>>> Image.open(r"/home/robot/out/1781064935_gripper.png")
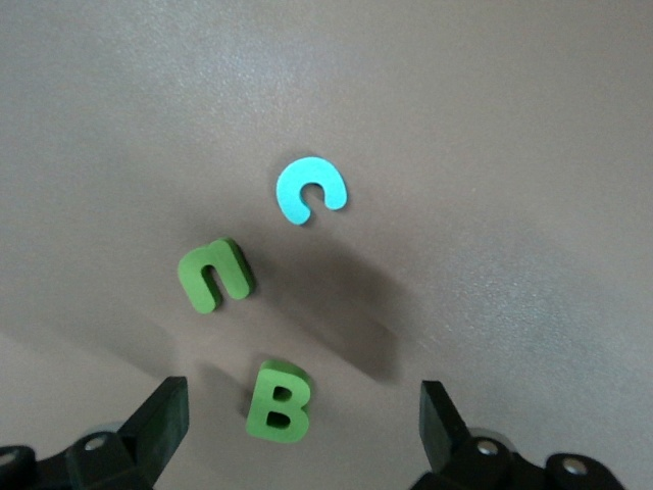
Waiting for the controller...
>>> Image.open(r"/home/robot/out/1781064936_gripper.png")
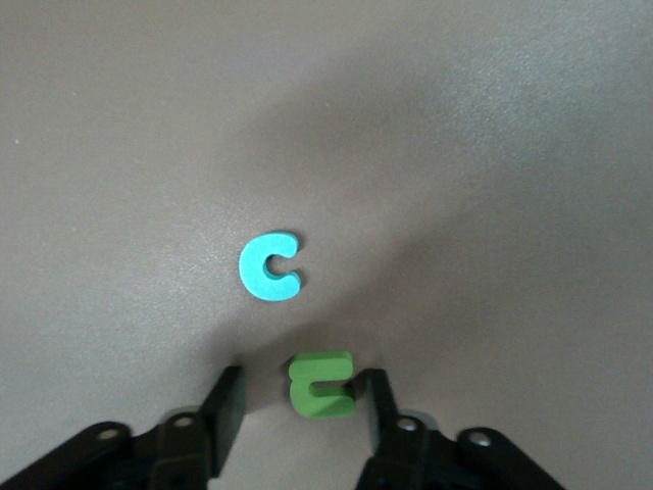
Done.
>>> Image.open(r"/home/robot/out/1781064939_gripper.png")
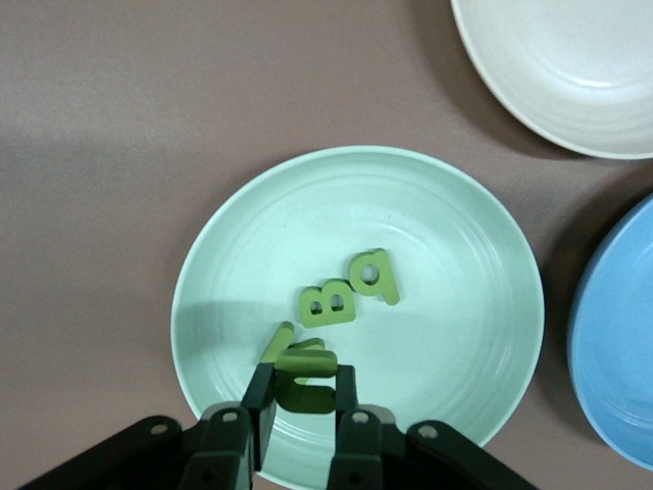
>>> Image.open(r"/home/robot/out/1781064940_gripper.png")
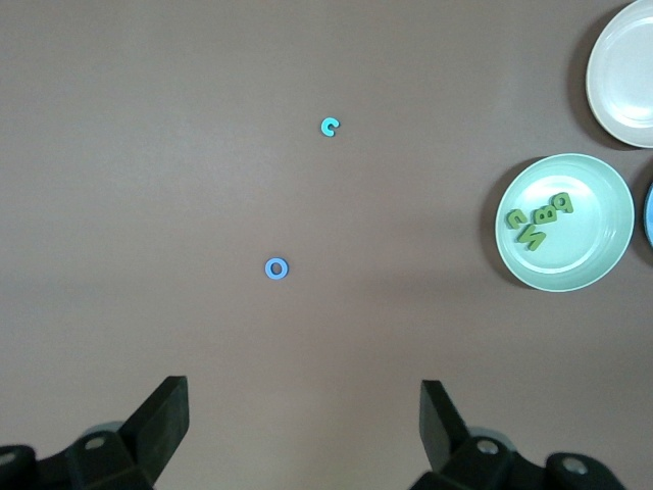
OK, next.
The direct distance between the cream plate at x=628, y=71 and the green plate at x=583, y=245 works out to 24.6cm.
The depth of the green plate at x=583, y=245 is 58.2cm.
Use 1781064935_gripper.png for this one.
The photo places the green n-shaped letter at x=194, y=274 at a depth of 14.8cm.
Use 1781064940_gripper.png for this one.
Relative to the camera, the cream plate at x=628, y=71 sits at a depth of 54.5cm.
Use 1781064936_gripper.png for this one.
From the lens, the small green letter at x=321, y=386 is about 15.4cm away.
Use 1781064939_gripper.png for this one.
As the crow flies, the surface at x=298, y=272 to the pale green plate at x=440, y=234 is 8.1cm.
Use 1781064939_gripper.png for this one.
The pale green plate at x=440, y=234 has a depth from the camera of 21.8cm.
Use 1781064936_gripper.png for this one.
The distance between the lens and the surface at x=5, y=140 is 14.5cm.
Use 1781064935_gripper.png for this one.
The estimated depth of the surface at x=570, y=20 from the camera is 13.9cm.
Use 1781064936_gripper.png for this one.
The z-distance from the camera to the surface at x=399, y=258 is 14.9cm.
